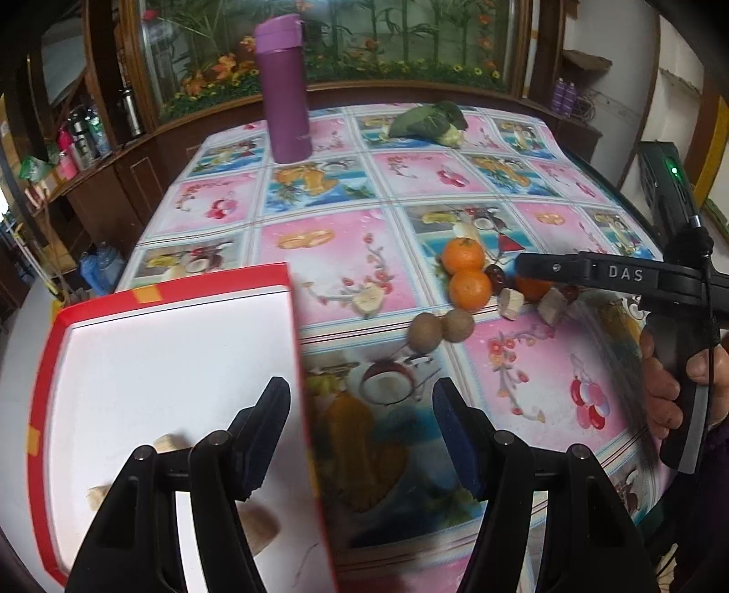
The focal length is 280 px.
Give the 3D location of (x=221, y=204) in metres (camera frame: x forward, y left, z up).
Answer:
(0.305, 0.177, 0.132)

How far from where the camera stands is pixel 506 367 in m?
0.175

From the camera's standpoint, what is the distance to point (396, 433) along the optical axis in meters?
0.154

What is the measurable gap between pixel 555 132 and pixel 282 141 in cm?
149.5

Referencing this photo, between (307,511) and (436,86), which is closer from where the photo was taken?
(307,511)

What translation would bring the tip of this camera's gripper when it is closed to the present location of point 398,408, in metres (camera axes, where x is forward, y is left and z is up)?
(0.032, -0.023, -0.026)

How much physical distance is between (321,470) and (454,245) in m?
0.184

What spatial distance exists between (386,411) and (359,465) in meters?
0.037

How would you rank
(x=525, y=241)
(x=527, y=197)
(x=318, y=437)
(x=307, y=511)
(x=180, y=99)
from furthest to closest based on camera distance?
1. (x=180, y=99)
2. (x=527, y=197)
3. (x=525, y=241)
4. (x=318, y=437)
5. (x=307, y=511)

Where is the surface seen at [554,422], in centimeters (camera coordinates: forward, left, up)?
(14.7, -13.2, -7.8)

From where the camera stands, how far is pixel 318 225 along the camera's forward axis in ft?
0.877

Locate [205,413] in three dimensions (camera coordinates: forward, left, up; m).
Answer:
(0.151, 0.100, -0.066)

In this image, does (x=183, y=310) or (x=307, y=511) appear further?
(x=183, y=310)

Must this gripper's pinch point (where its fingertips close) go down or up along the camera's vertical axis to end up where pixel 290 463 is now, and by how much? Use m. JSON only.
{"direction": "down", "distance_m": 0.053}

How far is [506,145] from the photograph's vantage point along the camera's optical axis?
1.419ft

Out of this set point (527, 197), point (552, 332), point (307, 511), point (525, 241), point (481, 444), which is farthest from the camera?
point (527, 197)

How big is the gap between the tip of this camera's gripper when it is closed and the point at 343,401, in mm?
44

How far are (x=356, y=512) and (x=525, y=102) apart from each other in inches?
66.36

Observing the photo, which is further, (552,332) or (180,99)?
(180,99)

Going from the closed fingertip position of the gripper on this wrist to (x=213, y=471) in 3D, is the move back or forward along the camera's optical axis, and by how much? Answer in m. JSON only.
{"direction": "back", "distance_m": 0.071}

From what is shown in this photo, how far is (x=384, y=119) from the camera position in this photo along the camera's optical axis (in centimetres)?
43.7

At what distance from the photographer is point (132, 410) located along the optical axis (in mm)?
143

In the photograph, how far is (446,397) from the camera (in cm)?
9.8

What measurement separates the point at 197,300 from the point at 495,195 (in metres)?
0.344

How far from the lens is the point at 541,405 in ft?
0.512

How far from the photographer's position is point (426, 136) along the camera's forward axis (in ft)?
1.320

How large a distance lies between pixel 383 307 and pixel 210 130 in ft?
4.237
